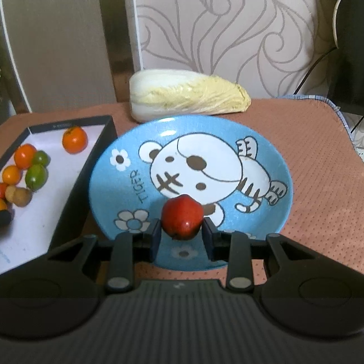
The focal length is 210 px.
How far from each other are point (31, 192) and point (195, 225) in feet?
0.722

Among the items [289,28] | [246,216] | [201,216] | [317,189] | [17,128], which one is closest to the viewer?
[201,216]

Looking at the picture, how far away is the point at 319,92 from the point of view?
418 millimetres

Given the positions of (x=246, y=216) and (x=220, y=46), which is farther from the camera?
(x=220, y=46)

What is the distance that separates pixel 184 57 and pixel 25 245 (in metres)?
0.459

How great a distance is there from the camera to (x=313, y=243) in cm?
16.8

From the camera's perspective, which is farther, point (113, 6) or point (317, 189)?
point (113, 6)

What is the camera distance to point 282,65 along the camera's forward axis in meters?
0.403

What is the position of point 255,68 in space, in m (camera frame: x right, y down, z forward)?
(0.175, -0.266, 0.416)

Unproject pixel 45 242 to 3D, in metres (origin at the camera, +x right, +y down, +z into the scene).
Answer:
(-0.141, 0.064, 0.176)

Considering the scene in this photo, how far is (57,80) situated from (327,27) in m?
0.667

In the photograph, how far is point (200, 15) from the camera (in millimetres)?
333

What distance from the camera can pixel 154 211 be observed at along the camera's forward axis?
200 mm

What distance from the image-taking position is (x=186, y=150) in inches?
10.19

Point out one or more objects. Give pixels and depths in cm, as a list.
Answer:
- blue tiger plate (275,167): 20.6 cm
- napa cabbage (189,95): 27.8 cm
- red apple-like fruit (182,218): 13.3 cm

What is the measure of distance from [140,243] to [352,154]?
1.169 ft

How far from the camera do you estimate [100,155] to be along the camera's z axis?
228mm

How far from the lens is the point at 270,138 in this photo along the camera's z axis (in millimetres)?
281
